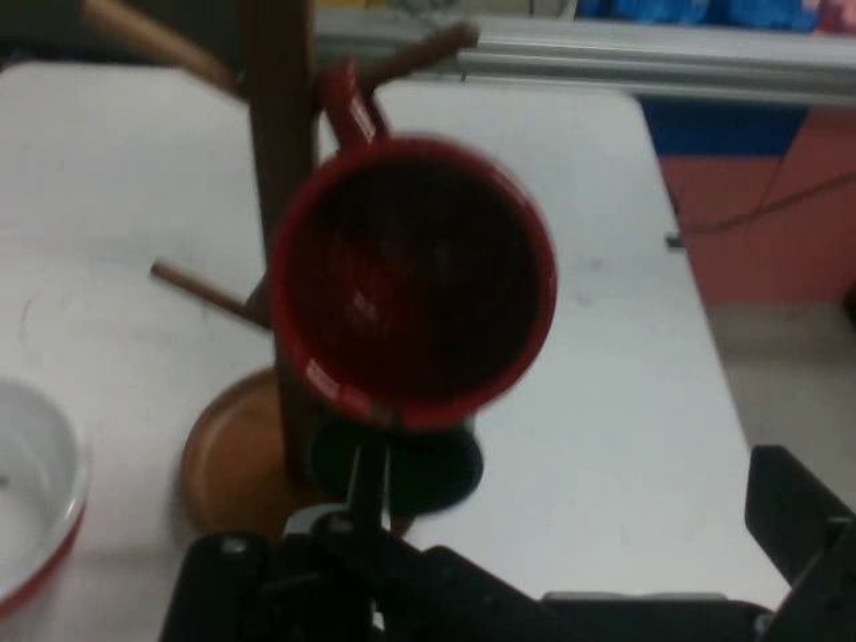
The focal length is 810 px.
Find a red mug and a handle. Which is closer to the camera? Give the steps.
Red mug: pixel (415, 264), depth ≈ 35.6 cm
Handle: pixel (357, 123), depth ≈ 27.7 cm
Depths: 27.7 < 35.6
Closer to the camera: handle
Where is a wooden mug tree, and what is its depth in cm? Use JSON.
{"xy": [245, 475], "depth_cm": 48.1}
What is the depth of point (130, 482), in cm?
49.0
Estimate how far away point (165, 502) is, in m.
0.484
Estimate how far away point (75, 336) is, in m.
0.559
